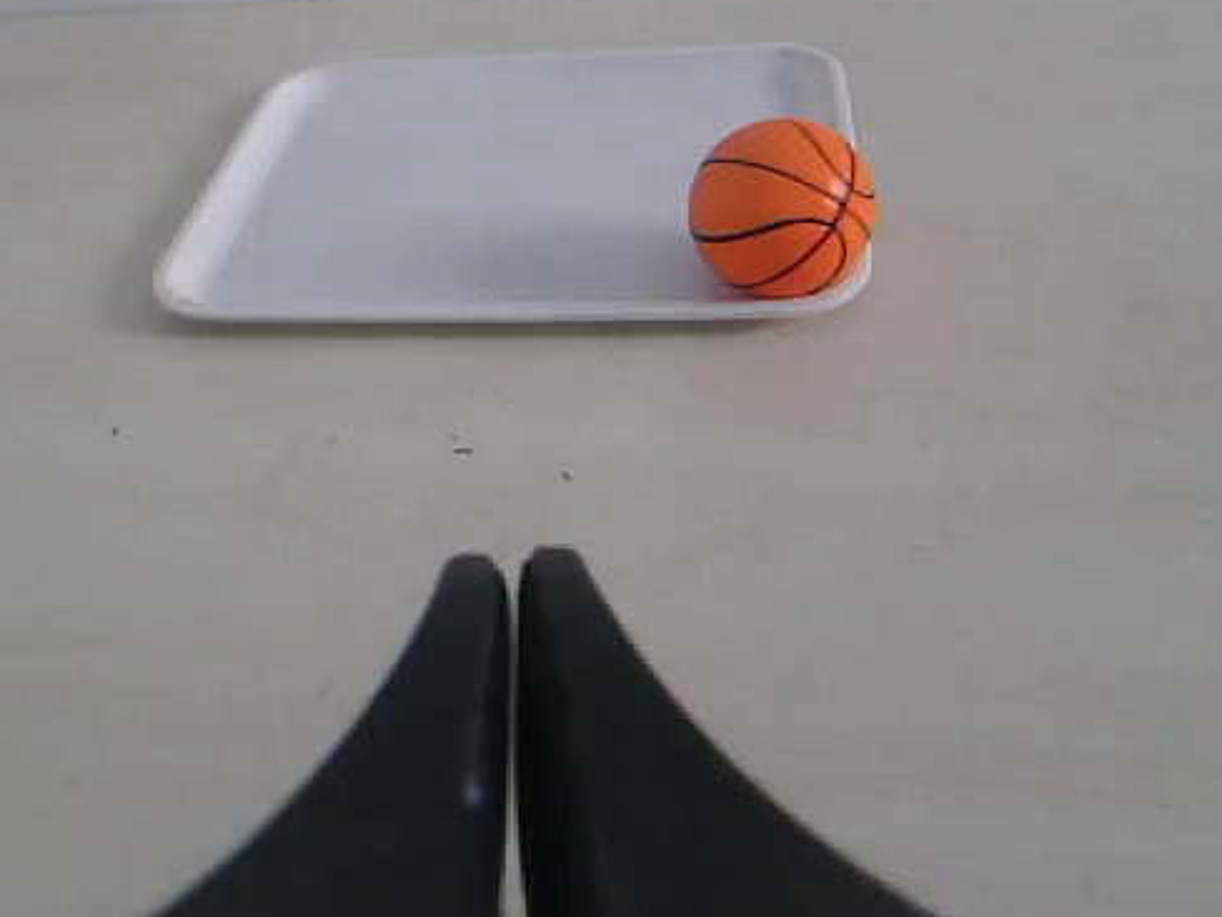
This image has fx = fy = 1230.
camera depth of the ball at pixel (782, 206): 0.382 metres
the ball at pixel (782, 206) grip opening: 0.058 metres
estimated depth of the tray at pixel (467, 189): 0.503 metres
